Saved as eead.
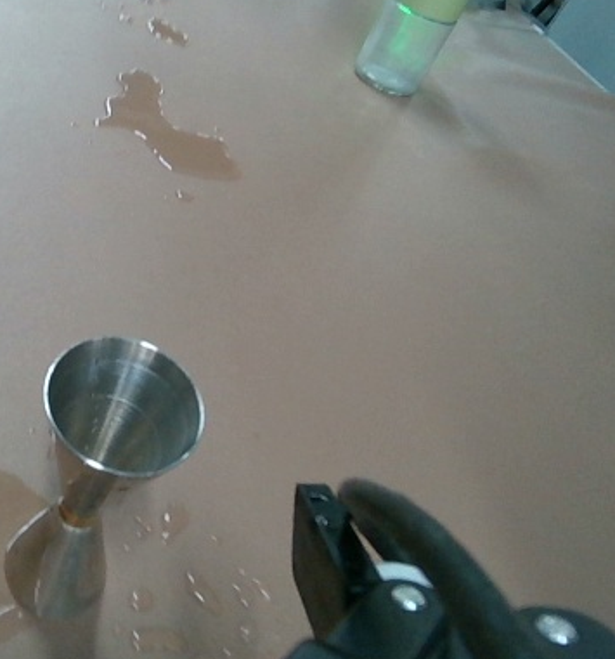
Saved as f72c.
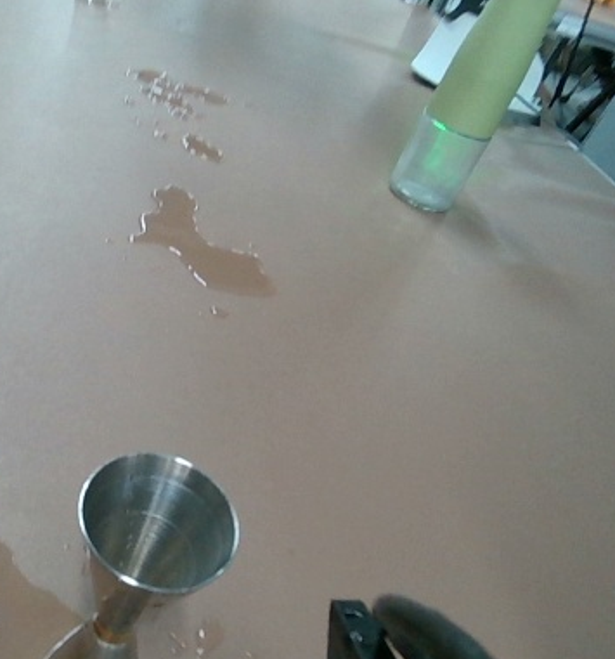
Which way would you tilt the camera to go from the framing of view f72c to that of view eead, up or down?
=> down
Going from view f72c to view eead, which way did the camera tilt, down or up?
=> down
